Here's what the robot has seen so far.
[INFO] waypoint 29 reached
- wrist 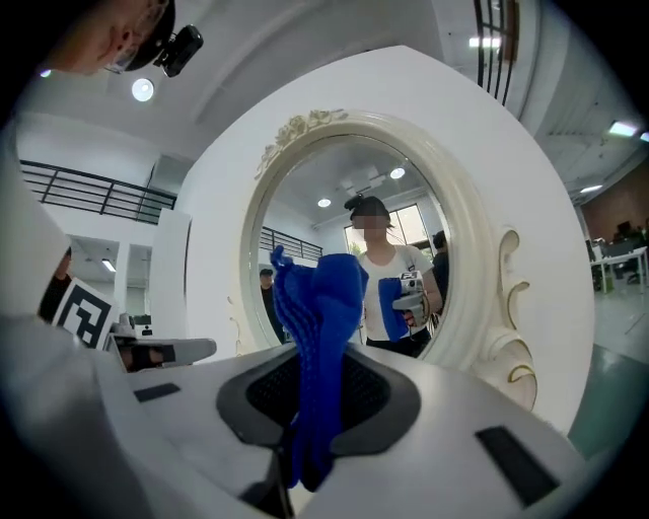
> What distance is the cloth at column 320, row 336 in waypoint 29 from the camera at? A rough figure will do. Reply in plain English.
Estimated at 8 centimeters.
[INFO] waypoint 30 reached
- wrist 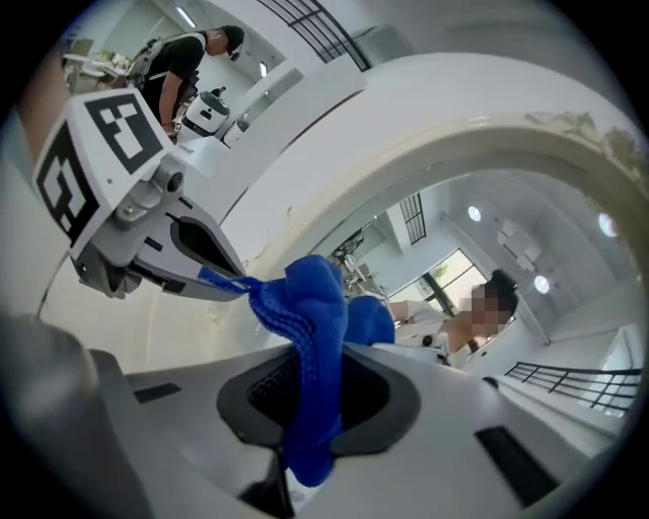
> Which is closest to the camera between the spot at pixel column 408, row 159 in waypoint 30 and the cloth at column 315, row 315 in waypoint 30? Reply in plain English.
Pretty sure it's the cloth at column 315, row 315 in waypoint 30.
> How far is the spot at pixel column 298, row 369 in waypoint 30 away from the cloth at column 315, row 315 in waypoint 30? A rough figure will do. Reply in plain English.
I'd say 3 centimeters.
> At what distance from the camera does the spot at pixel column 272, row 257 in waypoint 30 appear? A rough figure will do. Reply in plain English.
Maybe 21 centimeters.
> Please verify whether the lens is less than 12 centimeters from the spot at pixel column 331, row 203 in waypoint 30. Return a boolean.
False
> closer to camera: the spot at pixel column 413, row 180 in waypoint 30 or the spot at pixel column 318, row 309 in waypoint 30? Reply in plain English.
The nearer one is the spot at pixel column 318, row 309 in waypoint 30.
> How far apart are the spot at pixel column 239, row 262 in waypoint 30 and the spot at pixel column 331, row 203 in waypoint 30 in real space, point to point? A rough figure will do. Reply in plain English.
That's roughly 13 centimeters.
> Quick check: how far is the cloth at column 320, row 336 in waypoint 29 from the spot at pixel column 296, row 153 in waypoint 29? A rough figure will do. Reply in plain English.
Approximately 45 centimeters.
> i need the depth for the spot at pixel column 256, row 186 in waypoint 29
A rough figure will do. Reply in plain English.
Close to 39 centimeters.
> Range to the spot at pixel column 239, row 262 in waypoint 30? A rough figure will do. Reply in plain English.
Around 15 centimeters.
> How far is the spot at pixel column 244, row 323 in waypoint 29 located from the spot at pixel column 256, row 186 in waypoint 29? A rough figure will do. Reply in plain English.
Estimated: 37 centimeters.
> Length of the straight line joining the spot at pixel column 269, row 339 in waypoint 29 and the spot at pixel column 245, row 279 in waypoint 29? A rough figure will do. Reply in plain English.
17 centimeters
